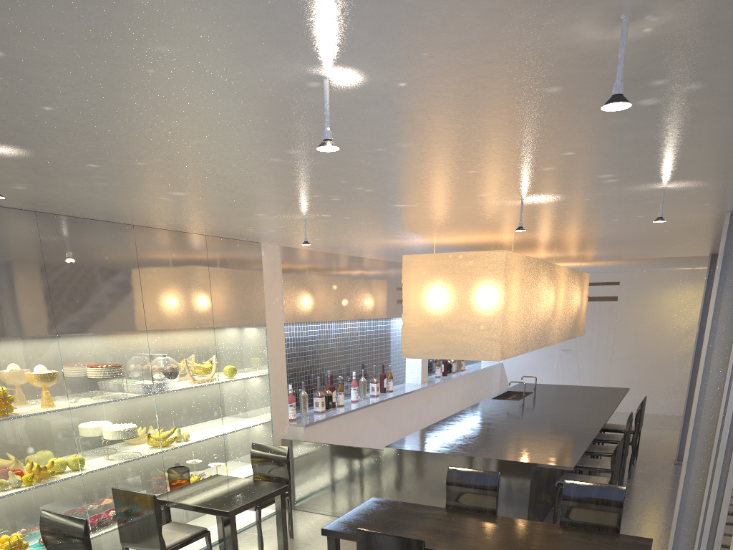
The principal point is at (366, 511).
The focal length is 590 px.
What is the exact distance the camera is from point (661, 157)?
1.11 meters

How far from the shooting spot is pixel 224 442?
2500 millimetres

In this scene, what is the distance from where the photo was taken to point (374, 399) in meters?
3.62

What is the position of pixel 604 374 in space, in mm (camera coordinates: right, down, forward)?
(2233, -1292, 5526)

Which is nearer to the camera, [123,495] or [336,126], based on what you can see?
[336,126]

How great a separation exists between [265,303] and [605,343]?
12.9 ft

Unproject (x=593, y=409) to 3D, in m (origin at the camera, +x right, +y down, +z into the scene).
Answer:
(1.36, -0.61, 3.52)

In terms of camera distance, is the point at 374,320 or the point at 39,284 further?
the point at 374,320

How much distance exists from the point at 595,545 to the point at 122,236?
1.77 m

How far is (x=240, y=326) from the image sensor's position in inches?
97.6

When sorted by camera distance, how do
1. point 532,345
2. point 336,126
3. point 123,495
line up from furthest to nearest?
1. point 532,345
2. point 123,495
3. point 336,126

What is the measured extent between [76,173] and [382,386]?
2782 mm

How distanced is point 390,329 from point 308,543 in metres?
2.09

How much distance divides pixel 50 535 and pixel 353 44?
59.9 inches

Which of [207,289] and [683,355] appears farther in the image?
[683,355]

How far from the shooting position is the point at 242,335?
250 cm

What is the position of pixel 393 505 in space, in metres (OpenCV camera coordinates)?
(0.09, -0.02, 2.02)

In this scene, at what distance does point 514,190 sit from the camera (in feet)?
4.65

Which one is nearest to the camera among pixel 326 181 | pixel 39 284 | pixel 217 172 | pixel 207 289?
pixel 217 172

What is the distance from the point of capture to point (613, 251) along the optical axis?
309 centimetres

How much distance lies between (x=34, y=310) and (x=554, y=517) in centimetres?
213

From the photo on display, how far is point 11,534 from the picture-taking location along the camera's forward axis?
1726 mm

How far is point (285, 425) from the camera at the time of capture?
289 cm
